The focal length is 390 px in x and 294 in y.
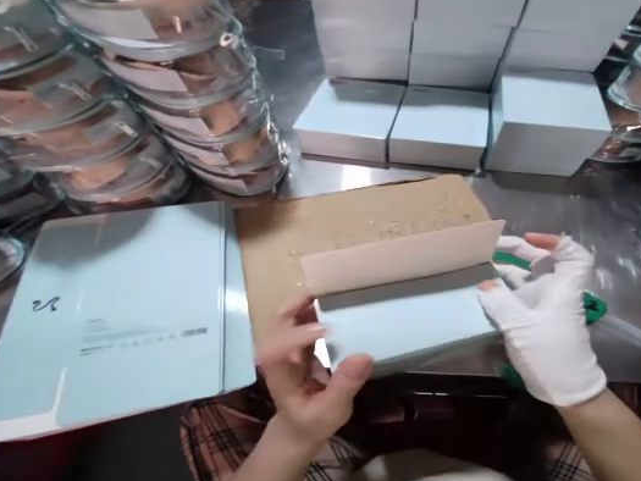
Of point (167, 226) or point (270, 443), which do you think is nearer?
point (270, 443)

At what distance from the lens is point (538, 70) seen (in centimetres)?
48.3

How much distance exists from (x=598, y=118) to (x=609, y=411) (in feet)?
1.437

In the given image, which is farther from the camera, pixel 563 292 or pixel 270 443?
pixel 270 443

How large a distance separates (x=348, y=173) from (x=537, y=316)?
9.341 ft

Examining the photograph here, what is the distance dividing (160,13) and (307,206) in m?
0.306

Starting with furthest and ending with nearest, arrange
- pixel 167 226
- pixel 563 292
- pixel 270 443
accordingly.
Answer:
pixel 167 226 → pixel 270 443 → pixel 563 292

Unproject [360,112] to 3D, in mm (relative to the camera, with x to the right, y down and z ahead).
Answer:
(61, -256, 573)

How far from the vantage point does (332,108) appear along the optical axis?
0.586 metres

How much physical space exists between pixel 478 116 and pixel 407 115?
4.25 inches

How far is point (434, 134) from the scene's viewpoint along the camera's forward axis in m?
0.527

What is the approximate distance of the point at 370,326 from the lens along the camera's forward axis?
0.262 m

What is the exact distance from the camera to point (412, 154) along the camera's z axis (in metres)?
0.555

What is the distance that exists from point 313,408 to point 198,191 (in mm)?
479

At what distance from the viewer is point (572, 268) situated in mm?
232

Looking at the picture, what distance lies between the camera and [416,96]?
0.589 m

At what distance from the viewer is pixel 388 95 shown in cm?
59.6

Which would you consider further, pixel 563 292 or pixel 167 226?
pixel 167 226

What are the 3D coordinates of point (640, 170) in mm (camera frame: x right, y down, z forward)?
(515, -149, 527)

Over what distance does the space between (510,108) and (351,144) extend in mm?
232

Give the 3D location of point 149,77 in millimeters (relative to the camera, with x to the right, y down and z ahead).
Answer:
(-157, -207, 400)

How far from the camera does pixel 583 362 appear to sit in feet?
0.718

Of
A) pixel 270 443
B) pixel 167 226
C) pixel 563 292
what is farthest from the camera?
pixel 167 226
